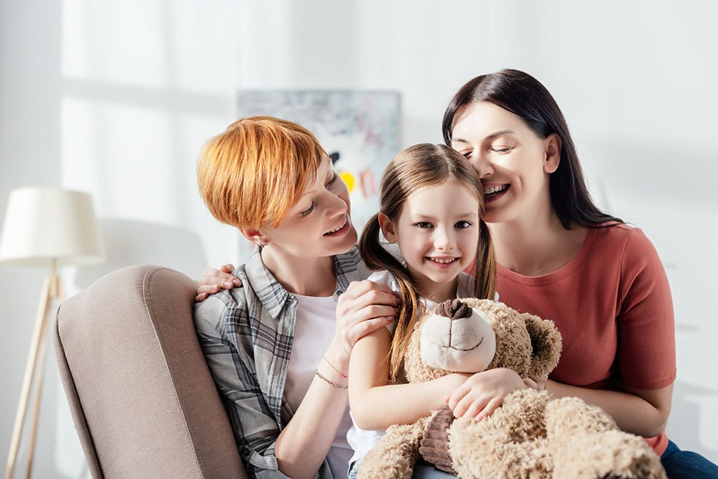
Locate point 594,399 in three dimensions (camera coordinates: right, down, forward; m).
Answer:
(0.50, 0.34, 1.41)

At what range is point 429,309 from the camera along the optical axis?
1.17 metres

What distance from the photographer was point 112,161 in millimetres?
3639

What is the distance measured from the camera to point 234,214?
4.49ft

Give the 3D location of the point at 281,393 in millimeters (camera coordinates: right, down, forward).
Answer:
(-165, 326, 1409)

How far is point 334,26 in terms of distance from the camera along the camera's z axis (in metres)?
3.66

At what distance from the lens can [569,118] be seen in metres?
3.62

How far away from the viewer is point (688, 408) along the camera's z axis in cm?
339

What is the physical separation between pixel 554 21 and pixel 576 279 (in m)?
2.47

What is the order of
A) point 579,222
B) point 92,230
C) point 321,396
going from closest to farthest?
point 321,396 → point 579,222 → point 92,230

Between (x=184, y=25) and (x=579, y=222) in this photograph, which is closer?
(x=579, y=222)

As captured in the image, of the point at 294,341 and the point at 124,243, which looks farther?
the point at 124,243

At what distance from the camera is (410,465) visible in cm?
104

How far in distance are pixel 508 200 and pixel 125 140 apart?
2747 mm

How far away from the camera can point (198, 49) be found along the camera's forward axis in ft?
12.1

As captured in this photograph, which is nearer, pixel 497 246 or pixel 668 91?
pixel 497 246

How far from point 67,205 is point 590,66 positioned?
2764 mm

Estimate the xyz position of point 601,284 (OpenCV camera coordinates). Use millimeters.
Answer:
(558, 102, 1534)

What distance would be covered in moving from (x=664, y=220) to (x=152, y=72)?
2874 millimetres

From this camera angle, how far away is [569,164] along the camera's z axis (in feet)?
5.07

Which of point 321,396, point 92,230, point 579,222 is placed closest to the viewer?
point 321,396

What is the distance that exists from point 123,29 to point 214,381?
284cm

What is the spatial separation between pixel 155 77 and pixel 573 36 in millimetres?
2288
